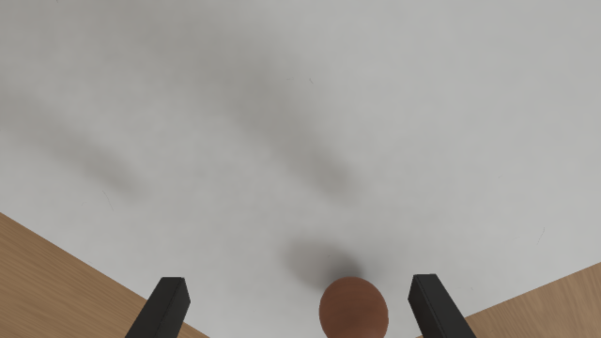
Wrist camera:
Using the gripper's own axes, the move from the fingertips to pixel (x=265, y=130) is 1.5 centimetres left, 6.3 centimetres up and 3.5 centimetres forward.
The distance from the fingertips to the ball is 4.0 centimetres.
Relative to the gripper, pixel (x=151, y=260) is on the left.
Horizontally, pixel (x=40, y=149) is offset from the gripper to the left.
Along the gripper's pointing direction, pixel (x=40, y=149) lies ahead of the fingertips by 3.7 centimetres.
Looking down the gripper's axis, the fingertips are behind pixel (x=151, y=260) by 3.9 centimetres.
